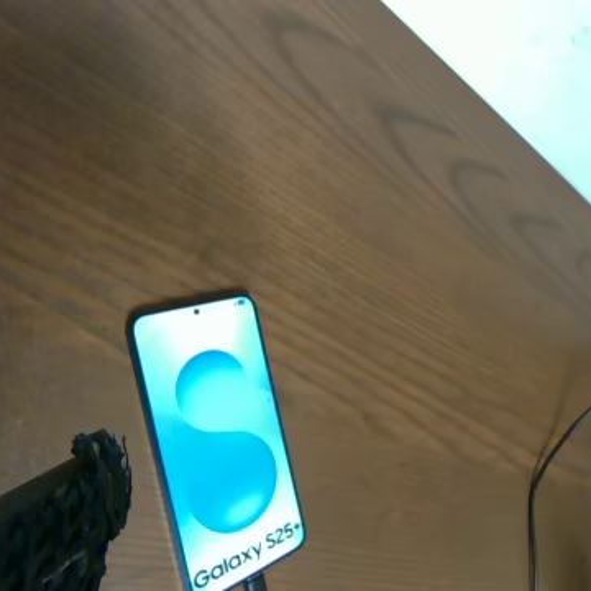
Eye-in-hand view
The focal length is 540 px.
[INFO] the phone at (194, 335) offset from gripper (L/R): left by 3.8 in
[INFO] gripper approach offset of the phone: 7.2 in
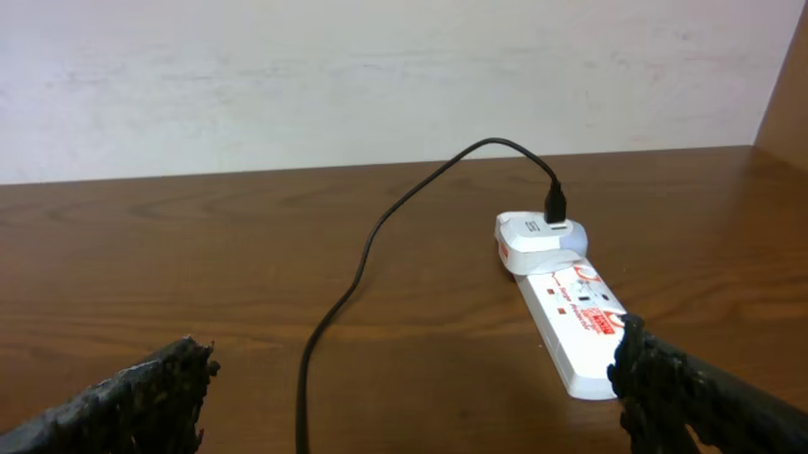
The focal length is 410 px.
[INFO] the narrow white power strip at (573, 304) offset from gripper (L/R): right by 5.1 in
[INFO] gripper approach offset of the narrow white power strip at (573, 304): 7.3 in
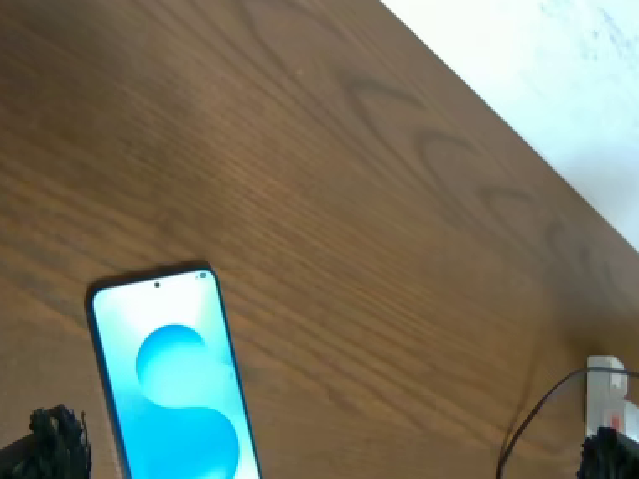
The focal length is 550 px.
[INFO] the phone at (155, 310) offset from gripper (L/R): left by 3.8 in
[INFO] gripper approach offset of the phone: 7.2 in
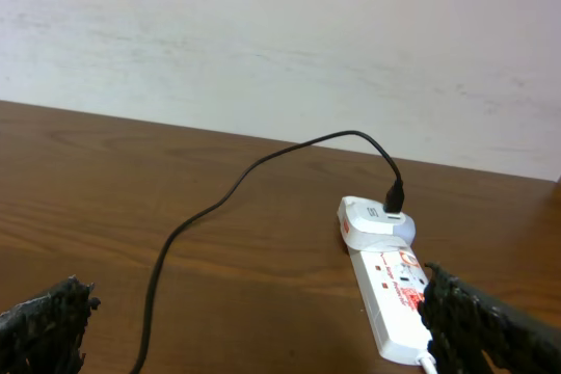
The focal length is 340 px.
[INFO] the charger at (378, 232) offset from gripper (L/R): right by 5.1 in
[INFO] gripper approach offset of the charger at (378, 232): 8.3 in
